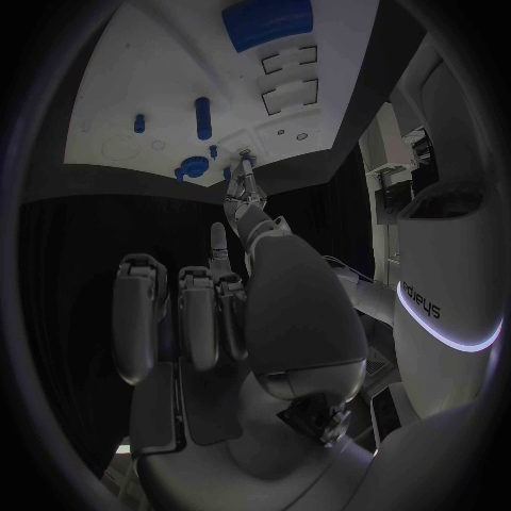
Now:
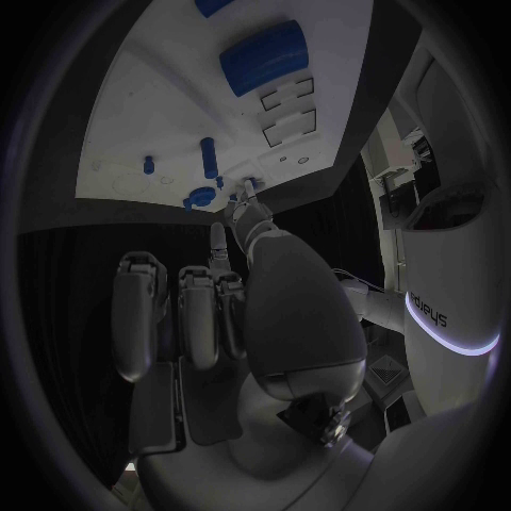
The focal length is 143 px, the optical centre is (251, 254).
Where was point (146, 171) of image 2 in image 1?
[136, 132]
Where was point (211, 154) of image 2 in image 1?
[206, 118]
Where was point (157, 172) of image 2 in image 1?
[148, 135]
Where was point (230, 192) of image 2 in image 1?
[224, 164]
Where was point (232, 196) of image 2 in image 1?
[226, 170]
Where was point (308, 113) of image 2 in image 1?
[310, 82]
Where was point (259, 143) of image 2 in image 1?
[257, 111]
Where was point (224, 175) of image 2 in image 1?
[218, 144]
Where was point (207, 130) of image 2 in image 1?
[202, 89]
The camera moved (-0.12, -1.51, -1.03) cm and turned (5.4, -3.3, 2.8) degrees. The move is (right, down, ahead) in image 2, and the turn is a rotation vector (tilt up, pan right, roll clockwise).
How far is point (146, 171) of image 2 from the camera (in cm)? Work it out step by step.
Same point in image 1: (136, 132)
Lens distortion: too large to triangulate
Depth by eye: about 13.6 cm
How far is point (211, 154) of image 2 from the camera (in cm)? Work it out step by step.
Same point in image 1: (206, 118)
Lens distortion: too large to triangulate
Depth by eye: about 14.9 cm
